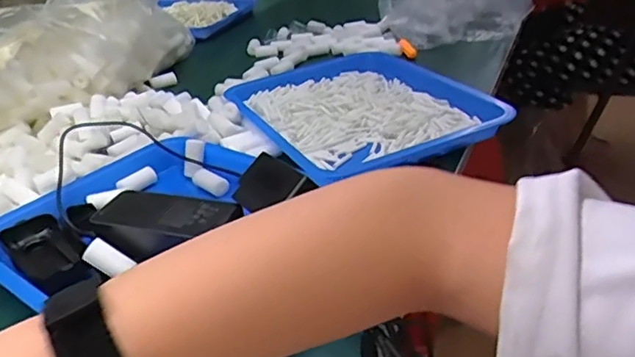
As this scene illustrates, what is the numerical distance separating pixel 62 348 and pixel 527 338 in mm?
170

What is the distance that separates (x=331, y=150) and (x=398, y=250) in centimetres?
41.5

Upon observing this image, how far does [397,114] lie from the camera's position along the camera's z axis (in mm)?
704

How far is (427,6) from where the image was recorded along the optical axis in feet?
3.21

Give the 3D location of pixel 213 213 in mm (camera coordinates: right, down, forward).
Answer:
(-87, 29, 478)

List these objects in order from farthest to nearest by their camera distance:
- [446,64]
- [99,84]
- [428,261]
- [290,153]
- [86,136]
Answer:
[446,64] → [99,84] → [86,136] → [290,153] → [428,261]

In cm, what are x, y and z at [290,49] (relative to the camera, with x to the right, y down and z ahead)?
(-4.6, -22.2, 98.3)

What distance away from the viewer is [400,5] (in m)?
1.04

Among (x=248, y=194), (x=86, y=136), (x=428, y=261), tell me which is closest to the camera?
(x=428, y=261)

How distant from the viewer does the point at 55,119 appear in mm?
719

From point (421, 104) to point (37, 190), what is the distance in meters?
0.46

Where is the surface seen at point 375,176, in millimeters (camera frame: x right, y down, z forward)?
(27, -1, 261)

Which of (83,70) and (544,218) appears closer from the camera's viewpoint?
(544,218)

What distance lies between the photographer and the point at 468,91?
2.331 feet

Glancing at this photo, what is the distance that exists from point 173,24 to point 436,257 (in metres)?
0.84

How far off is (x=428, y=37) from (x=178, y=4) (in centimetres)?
59.1

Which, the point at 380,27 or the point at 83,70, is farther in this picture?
the point at 380,27

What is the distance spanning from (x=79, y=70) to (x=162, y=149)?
218 millimetres

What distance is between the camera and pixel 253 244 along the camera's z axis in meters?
0.25

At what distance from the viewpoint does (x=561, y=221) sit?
0.21m

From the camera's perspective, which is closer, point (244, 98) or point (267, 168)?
point (267, 168)

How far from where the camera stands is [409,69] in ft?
2.62

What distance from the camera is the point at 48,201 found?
554 mm
